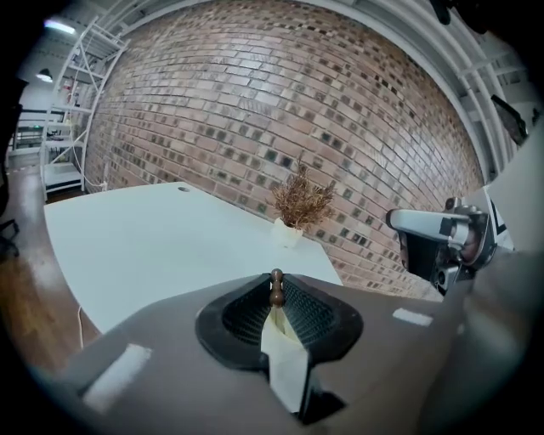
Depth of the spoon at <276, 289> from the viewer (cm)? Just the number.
9.9
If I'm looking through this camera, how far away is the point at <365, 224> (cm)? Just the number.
60.5
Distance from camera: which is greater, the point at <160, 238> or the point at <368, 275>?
point at <368, 275>
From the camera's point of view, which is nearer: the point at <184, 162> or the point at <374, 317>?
point at <374, 317>
